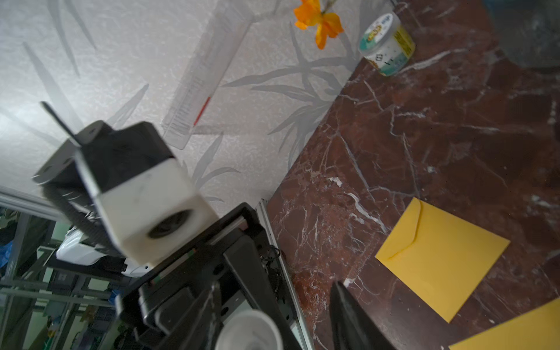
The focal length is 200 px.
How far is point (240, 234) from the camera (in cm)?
13.6
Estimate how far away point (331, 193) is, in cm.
47.1
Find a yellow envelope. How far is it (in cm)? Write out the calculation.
Position in the image: (438, 252)
Edge pixels: (410, 288), (462, 219)
Size in the image = sqrt((462 - 410)**2 + (288 - 219)**2) = 86 px
Actual size ~ 10.9 cm
Distance from the camera = focal length * actual size / size in the image = 200 * 10.9 / 86 = 25.3 cm
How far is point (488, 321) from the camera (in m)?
0.207
